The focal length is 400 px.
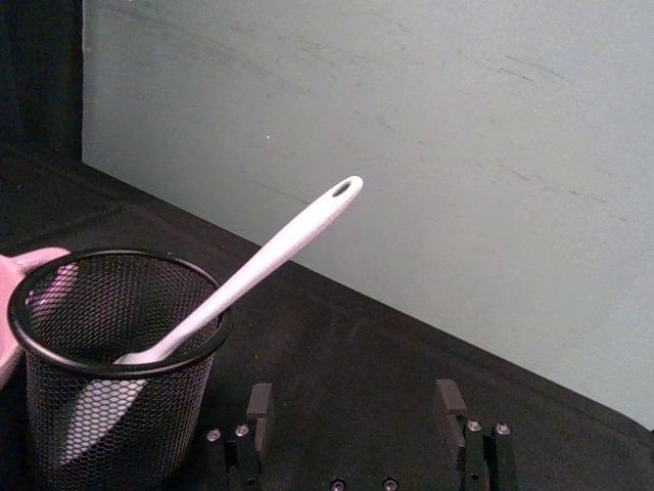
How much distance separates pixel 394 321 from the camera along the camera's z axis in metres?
0.41

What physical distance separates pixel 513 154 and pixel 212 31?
0.55 m

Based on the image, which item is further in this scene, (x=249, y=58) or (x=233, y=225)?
(x=233, y=225)

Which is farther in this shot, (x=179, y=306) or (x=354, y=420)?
(x=354, y=420)

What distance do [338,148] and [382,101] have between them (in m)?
0.11

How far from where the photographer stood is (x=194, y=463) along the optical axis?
242mm

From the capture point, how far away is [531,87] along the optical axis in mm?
584

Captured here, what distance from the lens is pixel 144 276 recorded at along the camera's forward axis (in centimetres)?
22.2

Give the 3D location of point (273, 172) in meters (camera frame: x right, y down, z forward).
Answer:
(-0.100, -0.139, 0.759)

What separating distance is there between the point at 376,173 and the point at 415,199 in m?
0.08

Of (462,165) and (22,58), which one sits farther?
(22,58)

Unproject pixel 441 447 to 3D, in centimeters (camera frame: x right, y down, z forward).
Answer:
(8.7, 15.2, 30.2)

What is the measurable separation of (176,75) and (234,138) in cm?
16.0

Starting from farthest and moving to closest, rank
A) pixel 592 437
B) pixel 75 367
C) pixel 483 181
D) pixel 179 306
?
pixel 483 181 > pixel 592 437 > pixel 179 306 > pixel 75 367

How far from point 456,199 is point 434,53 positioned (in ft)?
0.76

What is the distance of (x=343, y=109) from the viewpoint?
67.9cm

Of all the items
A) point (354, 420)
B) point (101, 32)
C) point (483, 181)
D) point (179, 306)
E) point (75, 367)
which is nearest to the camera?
point (75, 367)

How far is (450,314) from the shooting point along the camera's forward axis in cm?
75.7

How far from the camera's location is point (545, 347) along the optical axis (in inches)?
28.49

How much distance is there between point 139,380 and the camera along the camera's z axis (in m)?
0.15

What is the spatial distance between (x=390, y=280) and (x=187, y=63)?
552mm

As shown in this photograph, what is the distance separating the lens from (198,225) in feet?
1.48

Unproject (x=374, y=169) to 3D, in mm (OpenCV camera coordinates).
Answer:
(84, -134, 699)
